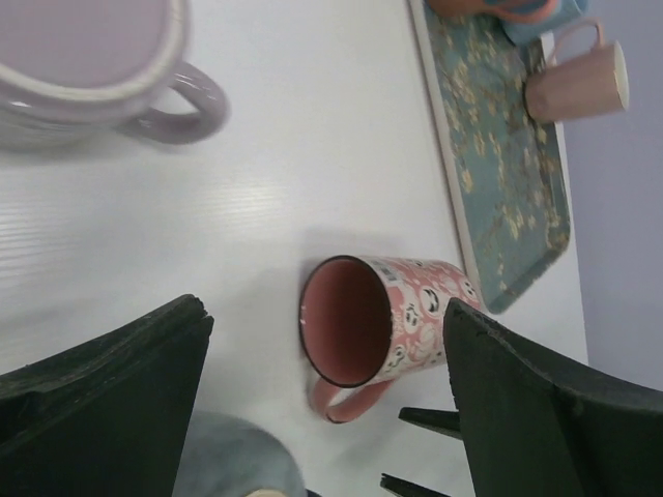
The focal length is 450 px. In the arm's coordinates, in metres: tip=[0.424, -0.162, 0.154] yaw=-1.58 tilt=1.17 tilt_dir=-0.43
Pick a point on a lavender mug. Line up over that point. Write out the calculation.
Lavender mug: pixel (49, 62)
Going straight down, the gripper lands at: (151, 301)
Error right in the picture ≈ -0.073 m
Error up in the picture ≈ 0.079 m
Picture right, in the arm's axes = (cos(yaw), sin(yaw)) = (cos(-1.58), sin(-1.58)) = (-0.009, -1.000)
Picture up, in the arm's axes = (-sin(yaw), cos(yaw)) = (1.000, -0.009)
Move = error right × picture right + error up × picture up = -0.073 × (-0.009, -1.000) + 0.079 × (1.000, -0.009) = (0.080, 0.072) m
Target = tip + move = (0.424, -0.162) + (0.080, 0.072) = (0.504, -0.090) m
Length of the move = √(0.080² + 0.072²) = 0.108 m
Lined up to begin with (within 0.02 m)? 0.108 ≥ 0.02, so no
